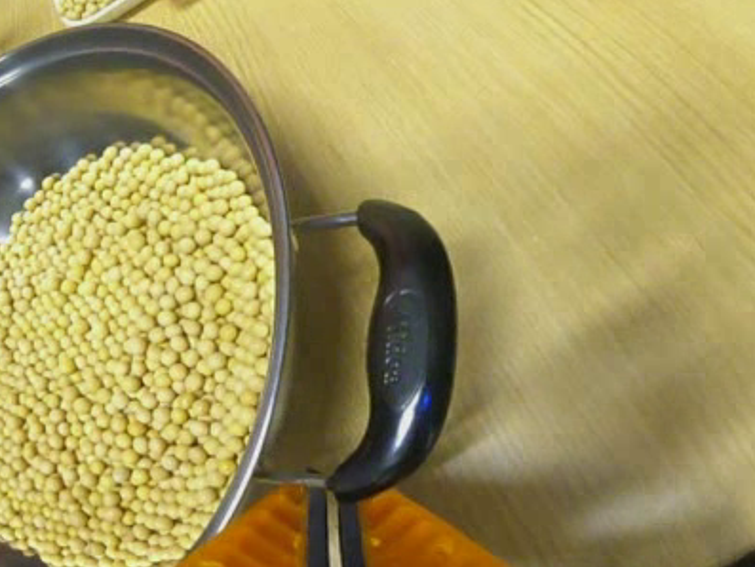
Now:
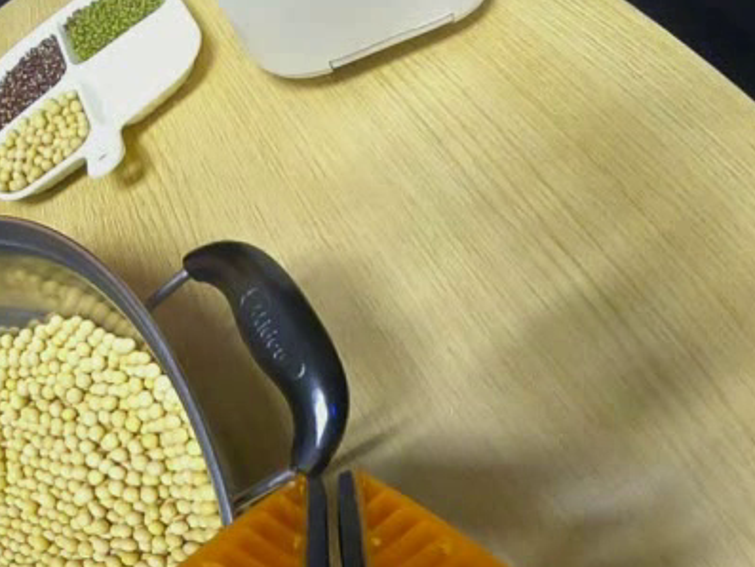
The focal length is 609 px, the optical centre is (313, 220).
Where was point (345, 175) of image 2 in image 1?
out of view
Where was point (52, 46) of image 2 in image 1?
out of view
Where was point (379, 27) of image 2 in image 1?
out of view
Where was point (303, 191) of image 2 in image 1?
out of view
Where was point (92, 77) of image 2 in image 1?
out of view
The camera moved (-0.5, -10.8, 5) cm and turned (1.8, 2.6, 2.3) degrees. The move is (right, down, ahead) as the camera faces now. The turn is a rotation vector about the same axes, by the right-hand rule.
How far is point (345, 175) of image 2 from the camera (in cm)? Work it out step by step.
Match in image 1: out of view, so can't triangulate
Depth ~ 24.3 cm
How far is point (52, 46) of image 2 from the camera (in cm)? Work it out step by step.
Match in image 1: out of view, so can't triangulate
Depth ~ 37.0 cm
